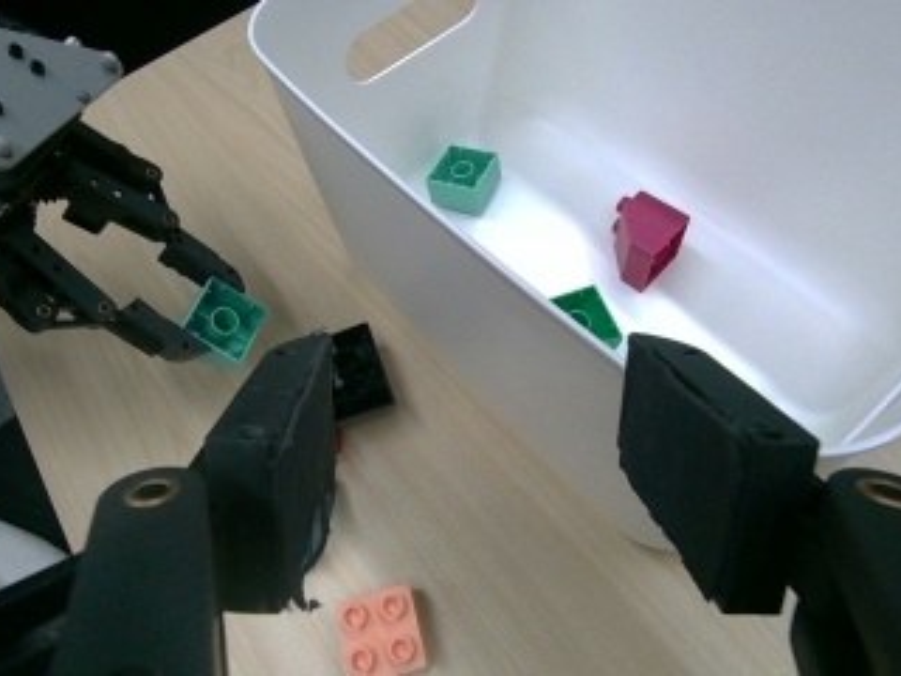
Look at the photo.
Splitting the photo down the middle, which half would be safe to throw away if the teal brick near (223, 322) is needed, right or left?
Right.
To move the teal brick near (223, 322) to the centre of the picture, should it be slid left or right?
Right.
